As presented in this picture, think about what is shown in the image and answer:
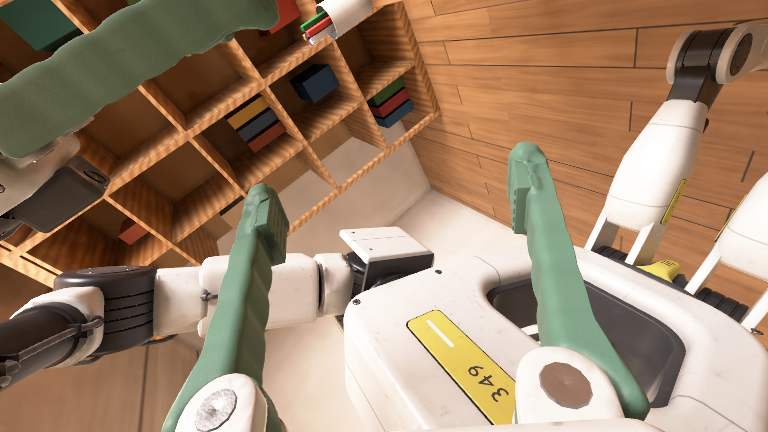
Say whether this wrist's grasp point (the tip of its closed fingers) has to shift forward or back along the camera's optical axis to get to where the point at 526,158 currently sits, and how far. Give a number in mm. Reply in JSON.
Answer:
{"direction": "back", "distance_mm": 29}

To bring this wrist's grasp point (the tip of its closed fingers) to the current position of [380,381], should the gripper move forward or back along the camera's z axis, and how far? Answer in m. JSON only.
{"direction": "forward", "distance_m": 0.180}

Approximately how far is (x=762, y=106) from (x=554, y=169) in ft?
2.89

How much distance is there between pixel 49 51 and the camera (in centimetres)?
149.0

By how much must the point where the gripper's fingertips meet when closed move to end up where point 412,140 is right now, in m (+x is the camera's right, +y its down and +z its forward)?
(0.276, -0.726, 2.890)

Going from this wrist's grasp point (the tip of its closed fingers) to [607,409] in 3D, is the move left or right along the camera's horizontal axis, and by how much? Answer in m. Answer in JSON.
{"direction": "right", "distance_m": 0.038}

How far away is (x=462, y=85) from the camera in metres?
1.95

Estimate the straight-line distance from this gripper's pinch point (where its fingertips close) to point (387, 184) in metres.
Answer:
3.02

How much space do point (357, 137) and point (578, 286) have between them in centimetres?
260.3

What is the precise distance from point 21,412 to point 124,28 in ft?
7.17

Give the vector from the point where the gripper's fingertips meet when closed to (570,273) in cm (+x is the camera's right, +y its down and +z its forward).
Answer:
(5.0, 3.2, -8.6)

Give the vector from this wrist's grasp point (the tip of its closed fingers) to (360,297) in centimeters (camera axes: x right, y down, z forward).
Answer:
(-3.9, 13.6, 28.5)

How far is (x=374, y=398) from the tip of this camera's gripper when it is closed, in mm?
316

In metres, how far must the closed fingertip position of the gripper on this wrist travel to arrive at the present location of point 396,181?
3.07

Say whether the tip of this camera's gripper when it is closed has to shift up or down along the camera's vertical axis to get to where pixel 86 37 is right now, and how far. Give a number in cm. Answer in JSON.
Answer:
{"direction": "up", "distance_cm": 5.1}

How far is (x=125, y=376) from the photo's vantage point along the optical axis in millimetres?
1973

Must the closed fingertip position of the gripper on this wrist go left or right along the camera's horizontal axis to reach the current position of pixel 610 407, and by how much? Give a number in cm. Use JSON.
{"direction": "right", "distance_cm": 3.8}

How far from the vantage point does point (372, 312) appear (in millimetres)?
433

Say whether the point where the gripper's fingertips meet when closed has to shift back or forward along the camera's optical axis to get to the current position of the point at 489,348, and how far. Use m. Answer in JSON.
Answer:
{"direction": "forward", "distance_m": 0.207}

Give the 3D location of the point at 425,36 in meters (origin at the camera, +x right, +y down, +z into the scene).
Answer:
(0.255, -1.102, 1.918)
